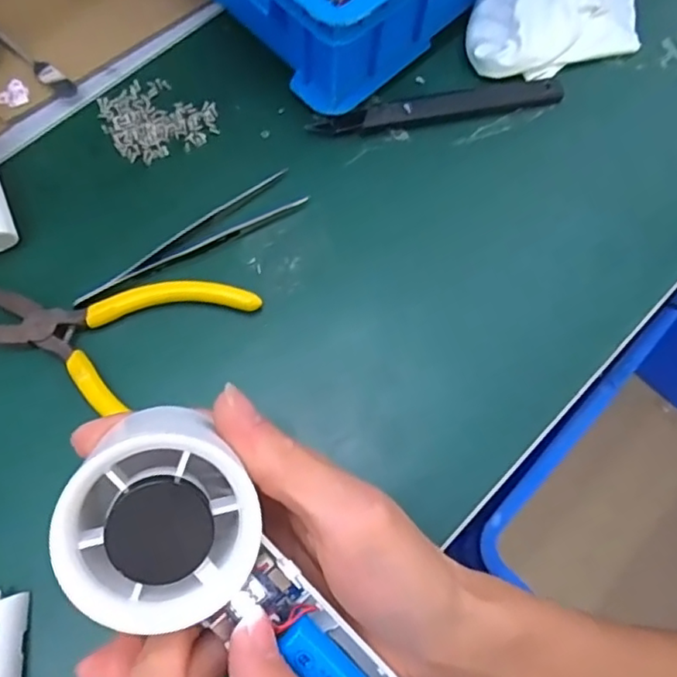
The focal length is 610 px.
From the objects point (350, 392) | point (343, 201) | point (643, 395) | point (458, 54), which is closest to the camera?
point (350, 392)

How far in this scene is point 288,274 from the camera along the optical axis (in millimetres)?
309

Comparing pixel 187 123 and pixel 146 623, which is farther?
pixel 187 123

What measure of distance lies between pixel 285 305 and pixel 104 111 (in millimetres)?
153

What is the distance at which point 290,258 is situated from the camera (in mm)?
312

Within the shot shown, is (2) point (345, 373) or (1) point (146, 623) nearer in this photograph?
(1) point (146, 623)

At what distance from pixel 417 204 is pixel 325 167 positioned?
0.054 meters

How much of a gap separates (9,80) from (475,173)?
26.3 cm

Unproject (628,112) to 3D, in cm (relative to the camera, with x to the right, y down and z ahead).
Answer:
(16.7, -13.0, 35.0)

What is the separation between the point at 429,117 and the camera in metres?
0.341

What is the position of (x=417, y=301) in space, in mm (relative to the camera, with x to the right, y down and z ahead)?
(41, -19, 315)

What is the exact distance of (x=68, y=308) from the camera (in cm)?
28.9

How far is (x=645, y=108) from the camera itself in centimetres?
35.1

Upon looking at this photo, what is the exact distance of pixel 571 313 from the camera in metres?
0.312

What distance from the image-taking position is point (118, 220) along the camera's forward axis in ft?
1.028

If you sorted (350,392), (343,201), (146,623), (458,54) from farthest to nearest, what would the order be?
(458,54) → (343,201) → (350,392) → (146,623)

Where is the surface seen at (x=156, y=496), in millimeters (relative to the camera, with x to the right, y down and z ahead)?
(-53, 46, 176)

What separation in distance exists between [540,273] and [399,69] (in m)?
0.143

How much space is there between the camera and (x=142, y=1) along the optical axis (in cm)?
36.2

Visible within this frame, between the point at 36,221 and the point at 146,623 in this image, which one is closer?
the point at 146,623

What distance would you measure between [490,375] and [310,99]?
17.9 cm

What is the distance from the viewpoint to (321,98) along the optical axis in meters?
0.333

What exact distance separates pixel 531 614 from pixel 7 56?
1.270 ft
